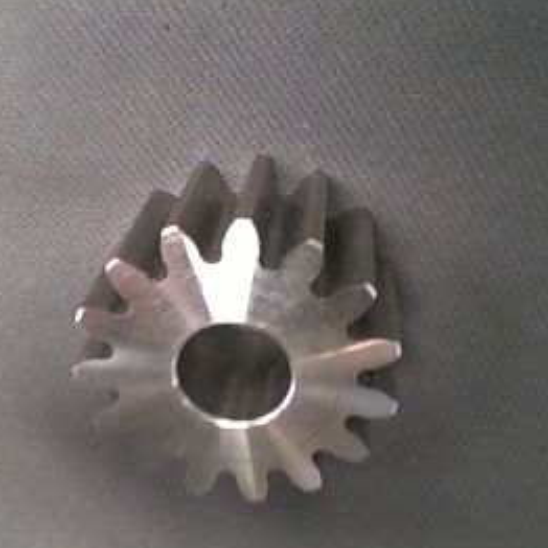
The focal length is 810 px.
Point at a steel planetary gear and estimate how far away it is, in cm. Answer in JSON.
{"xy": [235, 318], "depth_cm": 9.9}
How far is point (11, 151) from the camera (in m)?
0.117
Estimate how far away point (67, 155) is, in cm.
11.7
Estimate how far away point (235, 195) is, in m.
0.116
